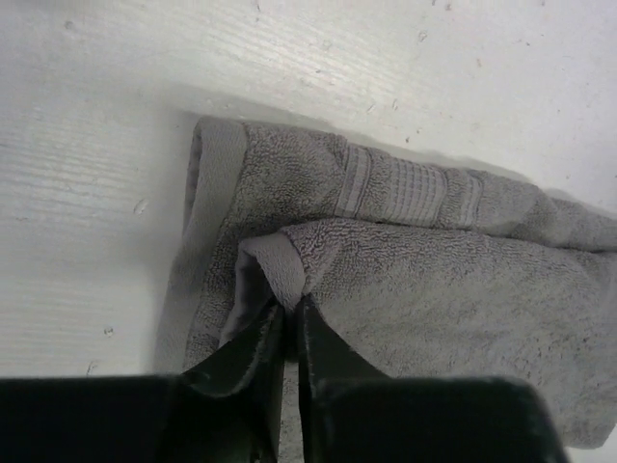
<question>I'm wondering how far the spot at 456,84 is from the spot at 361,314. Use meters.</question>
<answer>Approximately 0.12 meters.</answer>
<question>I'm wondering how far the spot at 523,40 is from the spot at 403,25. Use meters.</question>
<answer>Approximately 0.07 meters.</answer>
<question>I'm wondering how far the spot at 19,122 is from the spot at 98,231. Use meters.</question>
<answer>Approximately 0.05 meters.</answer>
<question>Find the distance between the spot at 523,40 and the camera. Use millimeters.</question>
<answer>Somewhere near 180 millimeters.</answer>
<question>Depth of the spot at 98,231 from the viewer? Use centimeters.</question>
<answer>It's roughly 15 centimeters from the lens.</answer>
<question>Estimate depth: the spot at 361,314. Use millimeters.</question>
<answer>Estimated at 167 millimeters.</answer>
